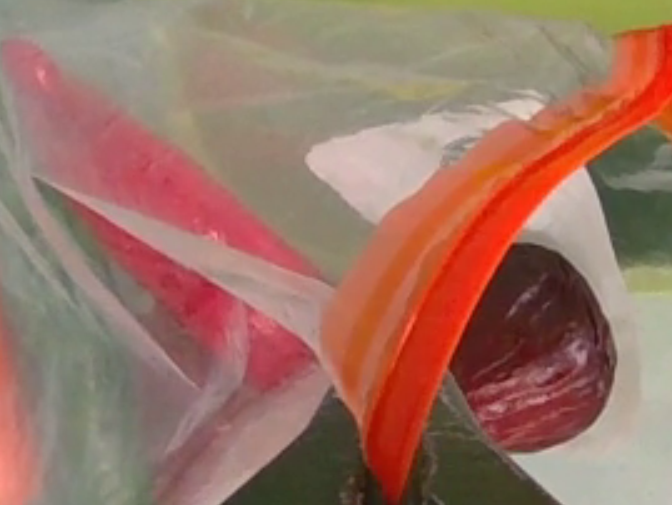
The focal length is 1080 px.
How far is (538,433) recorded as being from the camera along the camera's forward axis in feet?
0.803

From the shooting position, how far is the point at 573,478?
1.305ft

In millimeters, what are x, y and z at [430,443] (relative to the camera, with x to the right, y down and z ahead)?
(10, 19, 106)

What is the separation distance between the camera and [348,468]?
10.0 centimetres

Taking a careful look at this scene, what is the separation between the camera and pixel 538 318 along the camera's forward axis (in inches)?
9.37

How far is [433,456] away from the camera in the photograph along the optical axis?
10.2 cm

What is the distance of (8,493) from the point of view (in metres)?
0.288

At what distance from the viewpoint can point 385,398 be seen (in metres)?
0.103

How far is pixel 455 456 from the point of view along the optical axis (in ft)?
0.336

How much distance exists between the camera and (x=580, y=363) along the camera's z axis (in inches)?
9.56

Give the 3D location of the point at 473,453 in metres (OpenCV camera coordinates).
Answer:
(0.013, 0.019, 0.104)
